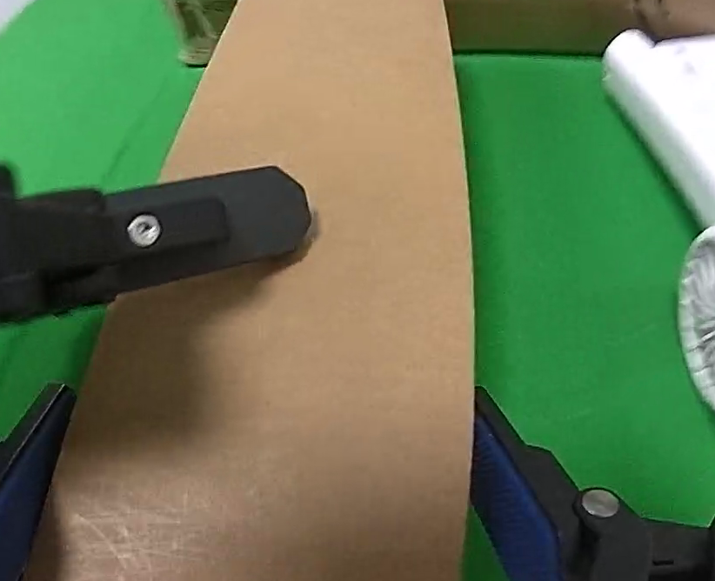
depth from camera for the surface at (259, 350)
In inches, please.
The camera is 3.9 in from the surface at (259, 350).
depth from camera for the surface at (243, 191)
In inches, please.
The camera is 3.8 in from the surface at (243, 191).
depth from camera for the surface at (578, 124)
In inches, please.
The camera is 7.8 in from the surface at (578, 124).
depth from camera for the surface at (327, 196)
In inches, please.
The camera is 4.7 in from the surface at (327, 196).
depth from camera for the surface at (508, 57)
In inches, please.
The camera is 9.0 in from the surface at (508, 57).
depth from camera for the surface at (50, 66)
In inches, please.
The camera is 13.6 in from the surface at (50, 66).
